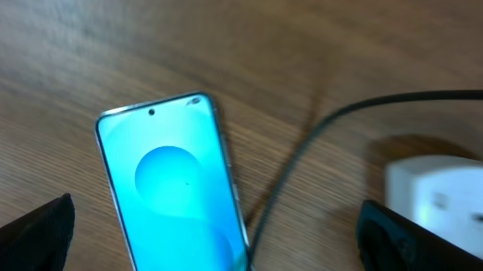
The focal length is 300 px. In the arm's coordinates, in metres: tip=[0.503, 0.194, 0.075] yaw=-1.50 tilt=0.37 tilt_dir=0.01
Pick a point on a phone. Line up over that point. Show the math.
Phone: at (159, 136)
Going straight down, the gripper lands at: (212, 156)
Error right in the image ≈ -0.031 m
Error up in the image ≈ 0.011 m
Image right, in the arm's axes = (cos(yaw), sin(yaw)) = (cos(-1.50), sin(-1.50)) = (0.071, -0.997)
Image up, in the arm's axes = (-sin(yaw), cos(yaw)) = (0.997, 0.071)
Move = error right × image right + error up × image up = -0.031 × (0.071, -0.997) + 0.011 × (0.997, 0.071) = (0.009, 0.032) m
New position = tip + move = (0.503, 0.194) + (0.009, 0.032) = (0.512, 0.226) m
Length of the move = √(0.009² + 0.032²) = 0.033 m
Already lined up (within 0.02 m)? 0.033 ≥ 0.02, so no
